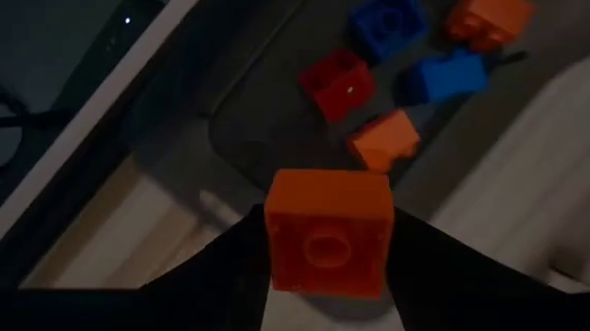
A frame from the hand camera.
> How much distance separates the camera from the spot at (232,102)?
21.4 cm.
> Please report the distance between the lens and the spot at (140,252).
22.6 cm.
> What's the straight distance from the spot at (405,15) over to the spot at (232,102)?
11.2 cm.
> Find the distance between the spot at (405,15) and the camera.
18.2 cm.
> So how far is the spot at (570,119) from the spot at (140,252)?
29.4 cm.
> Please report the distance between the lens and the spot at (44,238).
21.3 cm.
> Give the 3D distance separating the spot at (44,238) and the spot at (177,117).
11.3 cm.
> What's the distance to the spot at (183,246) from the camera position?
22.5 cm.
